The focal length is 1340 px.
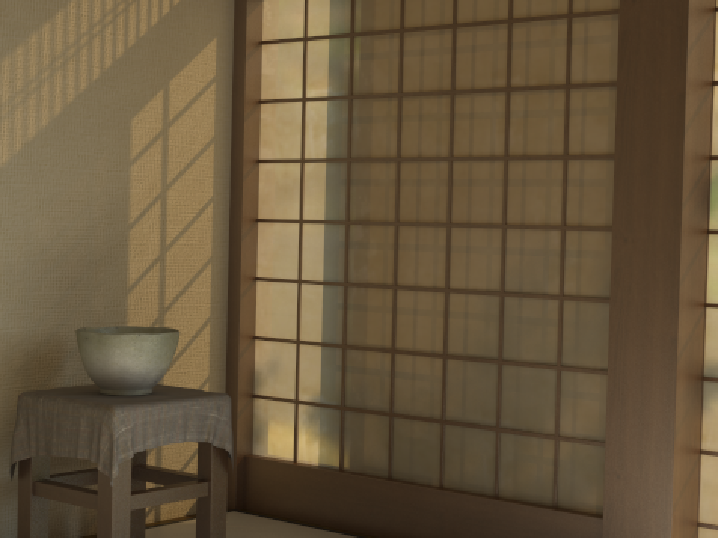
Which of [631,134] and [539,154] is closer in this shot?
[631,134]

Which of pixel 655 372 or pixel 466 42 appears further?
pixel 466 42

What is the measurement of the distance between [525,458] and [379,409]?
27.8 inches

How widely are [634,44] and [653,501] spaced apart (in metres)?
1.52

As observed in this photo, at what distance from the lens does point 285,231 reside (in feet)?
18.4

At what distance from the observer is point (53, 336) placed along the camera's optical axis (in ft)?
16.6

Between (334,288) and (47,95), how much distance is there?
52.7 inches

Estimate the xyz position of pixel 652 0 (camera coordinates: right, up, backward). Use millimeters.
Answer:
(971, 888, -4376)

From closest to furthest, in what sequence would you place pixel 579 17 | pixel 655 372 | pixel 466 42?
pixel 655 372, pixel 579 17, pixel 466 42

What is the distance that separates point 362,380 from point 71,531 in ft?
4.09

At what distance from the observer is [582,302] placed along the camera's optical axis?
4666 millimetres

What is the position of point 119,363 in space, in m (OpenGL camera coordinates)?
(-0.82, -0.33, -4.64)

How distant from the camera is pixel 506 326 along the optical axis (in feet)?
16.0

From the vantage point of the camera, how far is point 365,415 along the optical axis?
5327mm

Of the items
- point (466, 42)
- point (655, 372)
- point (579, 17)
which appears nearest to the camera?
point (655, 372)

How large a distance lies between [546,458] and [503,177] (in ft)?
3.40

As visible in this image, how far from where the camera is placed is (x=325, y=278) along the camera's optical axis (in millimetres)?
5467

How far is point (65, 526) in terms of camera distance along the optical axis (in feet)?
16.8

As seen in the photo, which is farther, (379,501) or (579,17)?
(379,501)

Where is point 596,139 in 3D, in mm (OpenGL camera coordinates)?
(829, 453, -4627)

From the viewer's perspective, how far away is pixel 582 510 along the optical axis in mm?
4670

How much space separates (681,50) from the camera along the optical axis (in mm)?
4309

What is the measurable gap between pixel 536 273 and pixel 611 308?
40cm
